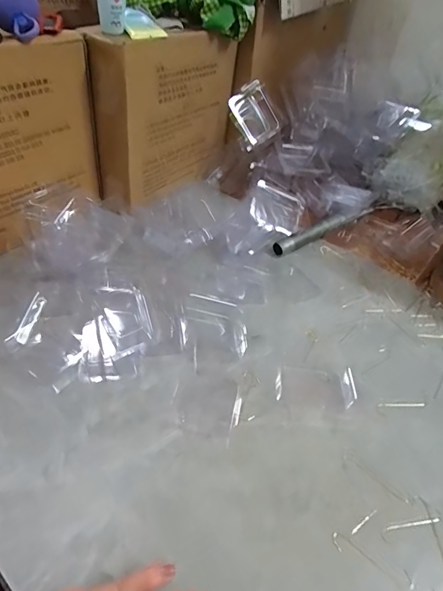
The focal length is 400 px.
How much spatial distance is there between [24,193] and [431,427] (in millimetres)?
600

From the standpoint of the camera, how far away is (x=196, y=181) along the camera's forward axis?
0.80 m

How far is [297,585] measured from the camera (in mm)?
327

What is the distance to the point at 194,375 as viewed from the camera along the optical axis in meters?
0.47

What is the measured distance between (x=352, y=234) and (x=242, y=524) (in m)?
0.54

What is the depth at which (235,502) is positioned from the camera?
0.37 m

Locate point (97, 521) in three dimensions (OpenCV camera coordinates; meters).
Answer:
(-0.105, 0.188, 0.343)

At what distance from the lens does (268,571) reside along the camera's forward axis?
1.084ft

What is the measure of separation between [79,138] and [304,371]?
473 millimetres

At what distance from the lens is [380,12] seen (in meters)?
0.87

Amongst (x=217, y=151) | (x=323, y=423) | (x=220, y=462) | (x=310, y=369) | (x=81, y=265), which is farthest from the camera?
(x=217, y=151)

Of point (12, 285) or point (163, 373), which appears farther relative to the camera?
point (12, 285)

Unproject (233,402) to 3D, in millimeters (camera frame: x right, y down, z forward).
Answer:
(12, 113, 440)

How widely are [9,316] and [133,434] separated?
0.738 ft

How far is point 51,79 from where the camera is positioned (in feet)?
1.69

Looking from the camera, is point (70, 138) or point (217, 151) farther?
point (217, 151)

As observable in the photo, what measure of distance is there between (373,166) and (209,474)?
0.67 m

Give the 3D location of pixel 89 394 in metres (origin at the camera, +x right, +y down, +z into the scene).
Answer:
(-0.142, 0.106, 0.430)

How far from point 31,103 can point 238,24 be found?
35.9 centimetres

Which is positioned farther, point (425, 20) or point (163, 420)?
point (425, 20)

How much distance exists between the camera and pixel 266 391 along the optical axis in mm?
456

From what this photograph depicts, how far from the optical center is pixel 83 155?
61.7 cm

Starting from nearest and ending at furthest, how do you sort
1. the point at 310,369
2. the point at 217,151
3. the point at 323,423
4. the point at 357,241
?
the point at 323,423
the point at 310,369
the point at 357,241
the point at 217,151
